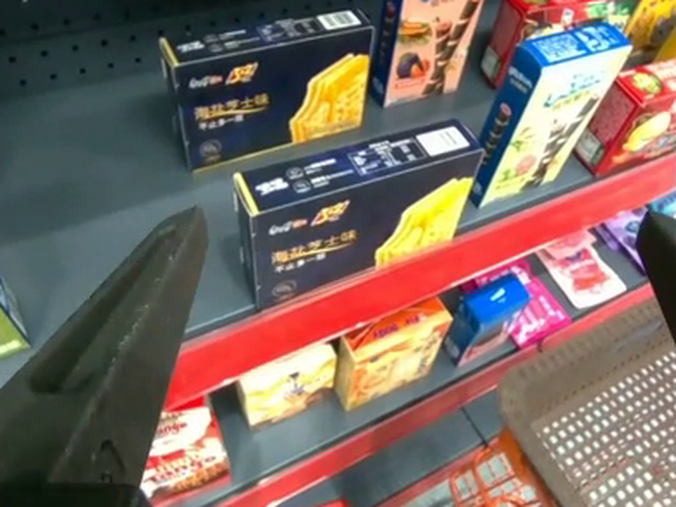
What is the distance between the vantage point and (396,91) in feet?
1.810

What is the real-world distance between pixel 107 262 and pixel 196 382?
0.371 feet

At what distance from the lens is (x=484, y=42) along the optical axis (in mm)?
644

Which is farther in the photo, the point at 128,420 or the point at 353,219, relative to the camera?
the point at 353,219

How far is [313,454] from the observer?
812 mm

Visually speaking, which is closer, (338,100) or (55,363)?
(55,363)

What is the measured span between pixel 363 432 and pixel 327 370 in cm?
14.0

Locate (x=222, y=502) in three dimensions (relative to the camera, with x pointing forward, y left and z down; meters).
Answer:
(0.768, 0.154, 0.333)

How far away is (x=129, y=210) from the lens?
0.465m

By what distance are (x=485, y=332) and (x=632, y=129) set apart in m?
0.420

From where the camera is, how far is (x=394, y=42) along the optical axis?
499 millimetres

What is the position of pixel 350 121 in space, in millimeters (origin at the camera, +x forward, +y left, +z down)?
(545, -11, -129)

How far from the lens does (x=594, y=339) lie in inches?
19.31

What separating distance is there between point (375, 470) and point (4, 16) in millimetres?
1121

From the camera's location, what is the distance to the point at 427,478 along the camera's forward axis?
129.7 centimetres

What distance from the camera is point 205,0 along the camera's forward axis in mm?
562

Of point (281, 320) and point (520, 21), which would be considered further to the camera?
point (520, 21)
